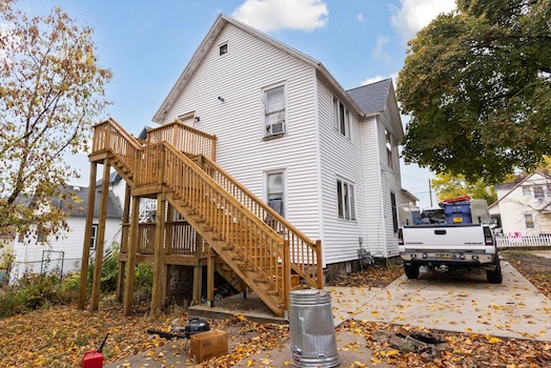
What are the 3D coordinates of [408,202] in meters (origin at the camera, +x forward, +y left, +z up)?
(22.85, -9.15, -1.27)

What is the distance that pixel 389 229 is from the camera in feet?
47.5

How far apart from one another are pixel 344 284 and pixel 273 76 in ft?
24.6

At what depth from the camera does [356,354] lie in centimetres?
425

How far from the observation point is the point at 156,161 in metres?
8.22

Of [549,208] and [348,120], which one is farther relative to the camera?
[549,208]

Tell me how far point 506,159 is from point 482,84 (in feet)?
13.5

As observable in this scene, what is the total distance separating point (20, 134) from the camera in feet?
32.6

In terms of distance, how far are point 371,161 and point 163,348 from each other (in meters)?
11.3

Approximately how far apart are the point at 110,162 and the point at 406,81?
11390 millimetres

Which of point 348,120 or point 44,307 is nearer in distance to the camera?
point 44,307

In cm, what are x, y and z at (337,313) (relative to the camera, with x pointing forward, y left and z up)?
(632, -117, -250)

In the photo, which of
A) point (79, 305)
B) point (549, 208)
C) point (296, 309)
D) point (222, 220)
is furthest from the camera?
point (549, 208)

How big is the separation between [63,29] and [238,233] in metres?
10.1

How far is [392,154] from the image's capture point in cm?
1707

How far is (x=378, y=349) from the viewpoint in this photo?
4422 mm

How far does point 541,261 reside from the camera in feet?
49.9

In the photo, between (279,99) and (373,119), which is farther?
(373,119)

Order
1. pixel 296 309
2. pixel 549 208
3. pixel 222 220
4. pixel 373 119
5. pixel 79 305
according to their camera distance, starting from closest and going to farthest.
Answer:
1. pixel 296 309
2. pixel 222 220
3. pixel 79 305
4. pixel 373 119
5. pixel 549 208

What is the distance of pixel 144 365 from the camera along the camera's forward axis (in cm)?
437

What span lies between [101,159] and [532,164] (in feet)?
58.9

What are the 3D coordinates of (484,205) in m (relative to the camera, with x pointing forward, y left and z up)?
(12.18, -7.58, -0.78)

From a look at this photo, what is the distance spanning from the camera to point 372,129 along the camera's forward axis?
14.2m
